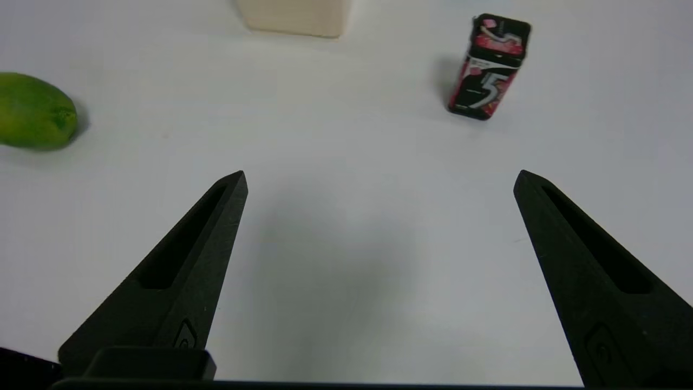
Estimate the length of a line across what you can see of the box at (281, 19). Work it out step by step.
Physical size: about 11.3 cm
Edges: (241, 19), (346, 19)
Size in pixels = 346 - 241 = 105 px
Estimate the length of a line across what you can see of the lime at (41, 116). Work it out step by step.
Physical size: about 5.9 cm
Edges: (41, 80), (41, 150)
Size in pixels = 150 - 80 = 70 px
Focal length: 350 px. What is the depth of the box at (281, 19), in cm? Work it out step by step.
Depth = focal length * physical size / size in pixels = 350 * 11.3 / 105 = 37.7 cm
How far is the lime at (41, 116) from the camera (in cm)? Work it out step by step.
Depth = focal length * physical size / size in pixels = 350 * 5.9 / 70 = 29.5 cm
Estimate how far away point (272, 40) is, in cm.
37.5
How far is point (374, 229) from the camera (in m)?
0.292
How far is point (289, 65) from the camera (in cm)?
36.1
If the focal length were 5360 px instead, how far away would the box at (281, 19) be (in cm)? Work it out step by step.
Depth = focal length * physical size / size in pixels = 5360 * 11.3 / 105 = 576.8 cm
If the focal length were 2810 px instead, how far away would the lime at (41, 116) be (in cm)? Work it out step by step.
Depth = focal length * physical size / size in pixels = 2810 * 5.9 / 70 = 236.8 cm
